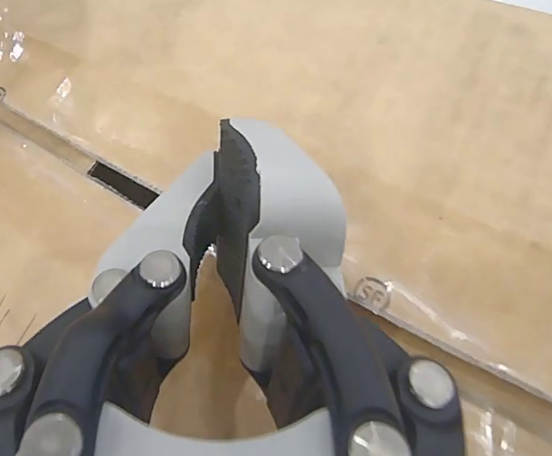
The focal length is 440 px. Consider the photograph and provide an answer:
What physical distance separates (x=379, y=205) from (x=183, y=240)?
61mm

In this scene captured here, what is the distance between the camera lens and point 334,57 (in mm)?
150

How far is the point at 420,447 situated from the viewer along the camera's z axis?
0.070 meters

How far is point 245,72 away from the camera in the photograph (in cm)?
15.3

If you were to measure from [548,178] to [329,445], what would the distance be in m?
0.100

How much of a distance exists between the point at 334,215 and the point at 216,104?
74 millimetres

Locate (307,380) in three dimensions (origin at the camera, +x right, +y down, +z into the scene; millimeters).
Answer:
(5, 27, 82)

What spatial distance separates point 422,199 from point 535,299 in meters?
0.036

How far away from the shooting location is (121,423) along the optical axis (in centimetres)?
6.5

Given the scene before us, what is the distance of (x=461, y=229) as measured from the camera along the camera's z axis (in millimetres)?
124

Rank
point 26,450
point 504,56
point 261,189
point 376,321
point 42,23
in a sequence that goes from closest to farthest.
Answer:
1. point 26,450
2. point 261,189
3. point 376,321
4. point 504,56
5. point 42,23

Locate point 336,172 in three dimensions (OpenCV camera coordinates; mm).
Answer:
(17, -17, 135)

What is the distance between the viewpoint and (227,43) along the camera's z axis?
0.159 m

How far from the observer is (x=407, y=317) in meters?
0.118

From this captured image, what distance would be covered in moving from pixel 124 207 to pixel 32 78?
0.080m

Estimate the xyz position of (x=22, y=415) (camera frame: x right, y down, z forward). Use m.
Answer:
(-0.039, 0.029, 0.067)

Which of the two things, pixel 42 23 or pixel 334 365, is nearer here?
pixel 334 365

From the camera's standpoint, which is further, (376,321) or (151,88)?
(151,88)

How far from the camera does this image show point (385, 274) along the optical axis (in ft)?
0.402

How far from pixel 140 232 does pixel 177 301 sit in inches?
0.80

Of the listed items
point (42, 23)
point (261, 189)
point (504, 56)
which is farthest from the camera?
point (42, 23)

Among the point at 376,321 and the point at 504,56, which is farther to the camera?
the point at 504,56

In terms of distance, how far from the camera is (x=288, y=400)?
0.300 ft
